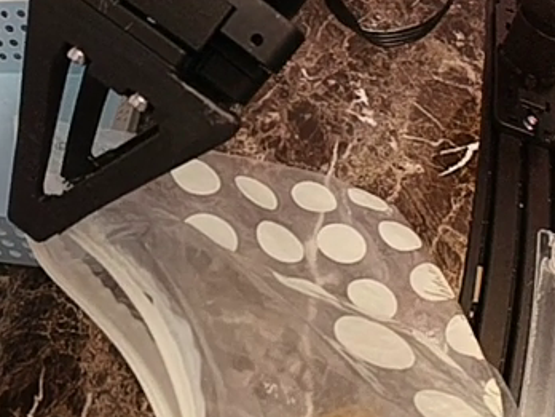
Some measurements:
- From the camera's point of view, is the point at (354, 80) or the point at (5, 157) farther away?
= point at (354, 80)
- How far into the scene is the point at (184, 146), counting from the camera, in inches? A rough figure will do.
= 6
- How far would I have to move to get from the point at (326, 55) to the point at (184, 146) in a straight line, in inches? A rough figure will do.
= 15
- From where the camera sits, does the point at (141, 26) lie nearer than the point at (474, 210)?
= Yes
